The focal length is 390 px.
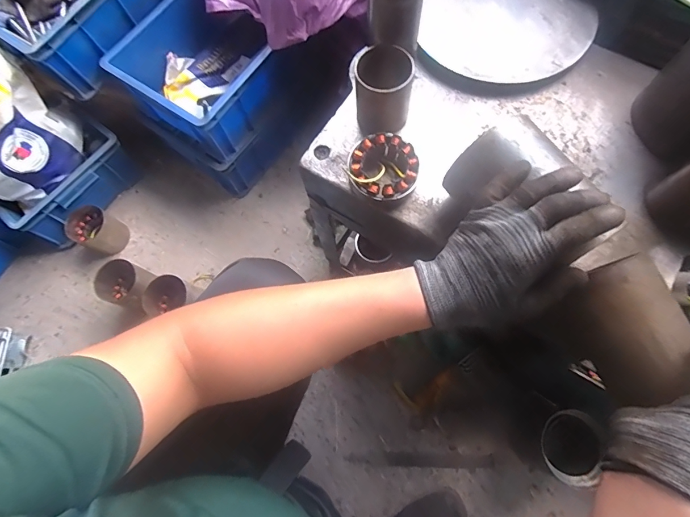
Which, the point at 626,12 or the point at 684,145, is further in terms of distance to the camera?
the point at 626,12

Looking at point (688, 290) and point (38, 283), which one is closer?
point (688, 290)

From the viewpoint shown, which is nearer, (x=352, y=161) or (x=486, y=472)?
(x=352, y=161)

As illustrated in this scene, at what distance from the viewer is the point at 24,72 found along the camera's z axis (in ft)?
2.575

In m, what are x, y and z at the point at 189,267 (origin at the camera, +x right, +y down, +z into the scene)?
(-0.377, 0.021, 0.950)

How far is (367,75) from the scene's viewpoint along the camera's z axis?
1.545 ft

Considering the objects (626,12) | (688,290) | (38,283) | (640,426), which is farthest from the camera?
(38,283)

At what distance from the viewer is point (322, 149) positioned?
519mm

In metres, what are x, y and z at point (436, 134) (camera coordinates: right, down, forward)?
(0.125, -0.168, 0.524)

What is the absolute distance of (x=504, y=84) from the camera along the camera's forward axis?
1.684ft

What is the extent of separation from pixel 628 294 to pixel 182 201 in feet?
3.159

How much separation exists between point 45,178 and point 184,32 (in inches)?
17.42

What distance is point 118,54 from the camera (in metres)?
0.793

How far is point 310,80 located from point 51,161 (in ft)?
1.926

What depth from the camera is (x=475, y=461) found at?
2.576ft

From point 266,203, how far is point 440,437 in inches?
26.17

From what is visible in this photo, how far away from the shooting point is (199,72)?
35.63 inches

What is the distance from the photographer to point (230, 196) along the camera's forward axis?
3.212 feet

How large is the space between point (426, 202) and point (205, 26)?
0.760 m

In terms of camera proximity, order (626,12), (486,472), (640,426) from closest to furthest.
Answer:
1. (640,426)
2. (626,12)
3. (486,472)

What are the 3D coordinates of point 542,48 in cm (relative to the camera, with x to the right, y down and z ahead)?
(26.9, -28.6, 52.0)

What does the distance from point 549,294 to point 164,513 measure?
0.346 m

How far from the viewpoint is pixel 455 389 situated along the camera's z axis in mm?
801
